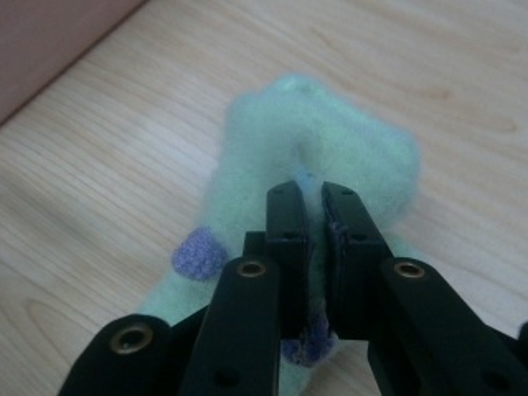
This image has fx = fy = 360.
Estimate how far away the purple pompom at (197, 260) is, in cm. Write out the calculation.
Real size: about 1.2 cm
Edges: (183, 275), (217, 241)
Size in the image = sqrt((217 - 183)^2 + (275 - 241)^2) = 48 px
Depth = focal length * real size / size in the image = 360 * 1.2 / 48 = 9.0 cm
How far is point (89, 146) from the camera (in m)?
0.199
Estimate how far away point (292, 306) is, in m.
0.072
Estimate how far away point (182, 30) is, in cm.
23.9
